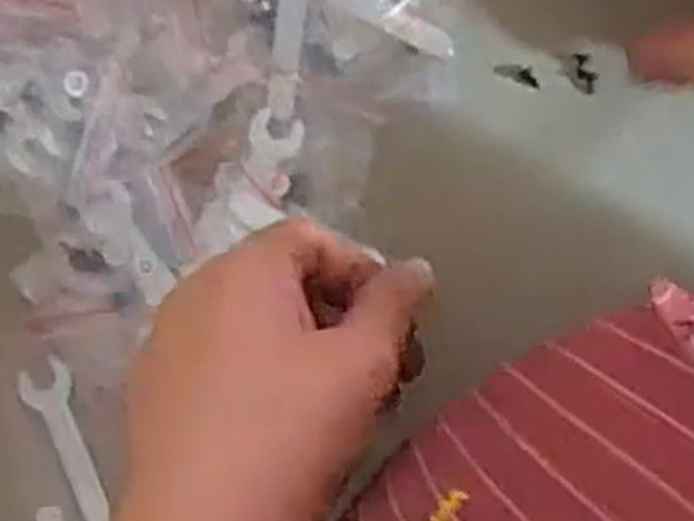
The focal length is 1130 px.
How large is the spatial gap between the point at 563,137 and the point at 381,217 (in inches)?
3.08

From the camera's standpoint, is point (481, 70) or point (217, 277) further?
point (481, 70)

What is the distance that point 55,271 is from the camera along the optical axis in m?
0.457

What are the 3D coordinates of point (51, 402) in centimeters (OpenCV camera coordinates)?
(-11.8, 5.7, 46.1)

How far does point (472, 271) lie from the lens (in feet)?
1.455

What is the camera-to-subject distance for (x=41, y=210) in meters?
0.451

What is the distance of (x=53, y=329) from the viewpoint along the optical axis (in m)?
0.461

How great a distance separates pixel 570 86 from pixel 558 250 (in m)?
0.065

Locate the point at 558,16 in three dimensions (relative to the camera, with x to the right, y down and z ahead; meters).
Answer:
(0.083, -0.096, 0.443)

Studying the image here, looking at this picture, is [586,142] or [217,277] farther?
[586,142]

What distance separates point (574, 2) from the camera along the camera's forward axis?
44.2 centimetres

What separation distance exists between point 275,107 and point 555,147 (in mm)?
113

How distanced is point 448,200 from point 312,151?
0.189 feet

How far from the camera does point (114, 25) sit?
1.454 ft

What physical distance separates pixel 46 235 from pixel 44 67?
6.6 cm

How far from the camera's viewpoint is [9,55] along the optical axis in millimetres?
448

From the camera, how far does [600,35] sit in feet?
1.442

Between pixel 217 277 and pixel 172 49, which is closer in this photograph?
pixel 217 277

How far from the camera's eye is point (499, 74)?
445 millimetres

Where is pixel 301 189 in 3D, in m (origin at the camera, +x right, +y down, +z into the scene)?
(-0.018, -0.028, 0.450)

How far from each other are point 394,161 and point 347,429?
159 mm
